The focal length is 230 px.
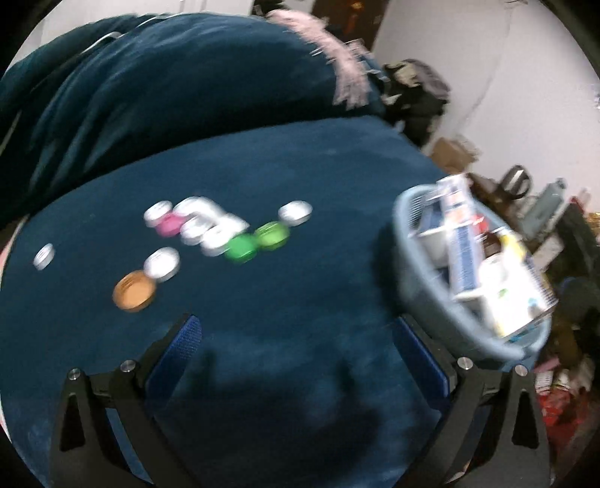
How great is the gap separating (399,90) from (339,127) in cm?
112.3

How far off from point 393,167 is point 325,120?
0.244 m

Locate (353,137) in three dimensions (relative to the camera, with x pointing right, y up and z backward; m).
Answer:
(0.141, 0.290, -0.537)

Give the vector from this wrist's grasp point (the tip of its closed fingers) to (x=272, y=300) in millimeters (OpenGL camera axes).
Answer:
(-25, -13, -82)

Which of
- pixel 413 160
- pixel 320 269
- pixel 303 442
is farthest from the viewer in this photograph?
pixel 413 160

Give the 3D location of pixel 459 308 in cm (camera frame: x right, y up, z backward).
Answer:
(11.8, -4.3, -13.7)

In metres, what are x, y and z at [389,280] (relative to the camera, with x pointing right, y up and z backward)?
(0.104, -0.035, -0.251)

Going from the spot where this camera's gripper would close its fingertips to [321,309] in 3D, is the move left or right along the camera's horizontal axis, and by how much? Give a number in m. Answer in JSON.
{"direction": "right", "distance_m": 0.022}

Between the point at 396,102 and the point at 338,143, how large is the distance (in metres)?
1.178

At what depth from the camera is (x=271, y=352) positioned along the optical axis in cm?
18.0

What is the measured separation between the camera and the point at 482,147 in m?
1.118

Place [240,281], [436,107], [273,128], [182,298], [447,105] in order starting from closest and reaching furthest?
[182,298], [240,281], [273,128], [436,107], [447,105]

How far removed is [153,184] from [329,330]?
322mm

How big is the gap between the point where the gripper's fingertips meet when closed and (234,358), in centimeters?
8.5

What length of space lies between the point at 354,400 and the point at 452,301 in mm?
111

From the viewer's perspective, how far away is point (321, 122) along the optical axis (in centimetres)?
56.0

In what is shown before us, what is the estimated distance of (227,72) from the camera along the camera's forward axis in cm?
32.9

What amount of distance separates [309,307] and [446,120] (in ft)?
6.240

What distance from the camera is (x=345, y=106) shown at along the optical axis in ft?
1.875

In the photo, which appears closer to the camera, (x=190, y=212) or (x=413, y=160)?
(x=190, y=212)

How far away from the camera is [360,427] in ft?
0.469

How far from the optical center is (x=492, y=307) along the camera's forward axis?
127 millimetres

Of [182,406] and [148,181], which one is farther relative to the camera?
[148,181]

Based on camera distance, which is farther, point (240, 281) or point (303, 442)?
point (240, 281)

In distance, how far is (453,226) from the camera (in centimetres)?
16.4

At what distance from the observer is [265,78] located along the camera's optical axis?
15.06 inches

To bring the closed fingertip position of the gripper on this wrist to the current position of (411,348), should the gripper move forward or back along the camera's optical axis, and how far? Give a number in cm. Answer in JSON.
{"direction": "back", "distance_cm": 4.5}
